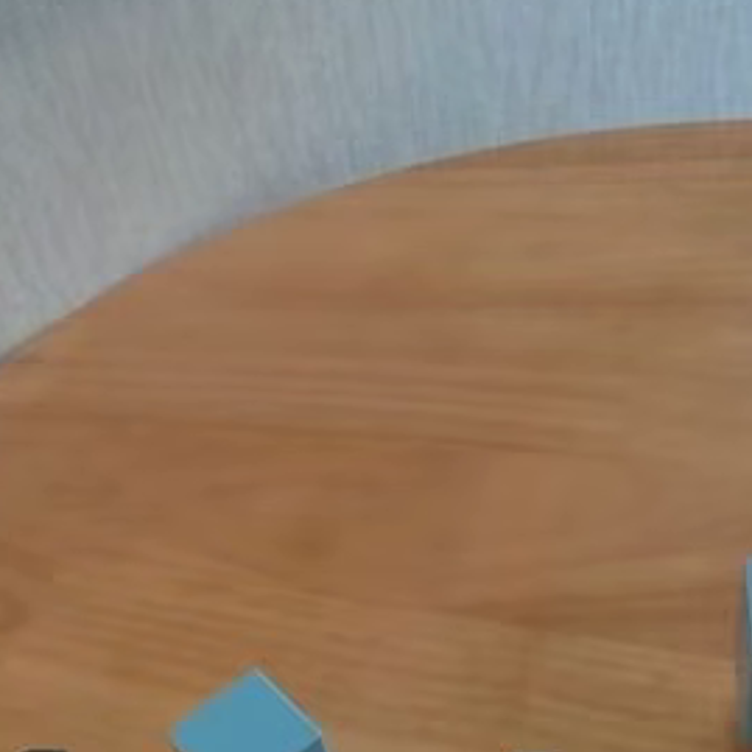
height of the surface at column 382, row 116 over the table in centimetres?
0.0cm.
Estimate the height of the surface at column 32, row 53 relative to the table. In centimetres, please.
11.3cm.
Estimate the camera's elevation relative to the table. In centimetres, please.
25.9cm.
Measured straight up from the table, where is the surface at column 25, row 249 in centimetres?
3.9cm.
